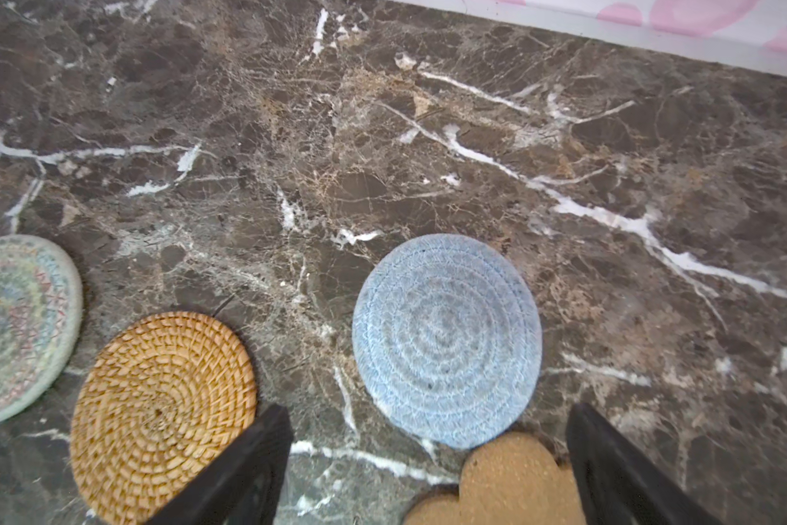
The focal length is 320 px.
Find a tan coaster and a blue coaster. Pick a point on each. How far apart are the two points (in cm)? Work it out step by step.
Tan coaster: at (165, 406), depth ≈ 18.3 cm
Blue coaster: at (446, 324), depth ≈ 18.3 cm
Gap in the image plane ≈ 16.6 cm
Depth gap = 18.3 − 18.3 = 0.0 cm
Total distance = √(gap in the image plane² + depth gap²) = √(16.6² + 0.0²) = 16.6 cm
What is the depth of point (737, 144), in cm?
20.4
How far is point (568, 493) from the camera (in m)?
0.160
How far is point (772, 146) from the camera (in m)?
0.202
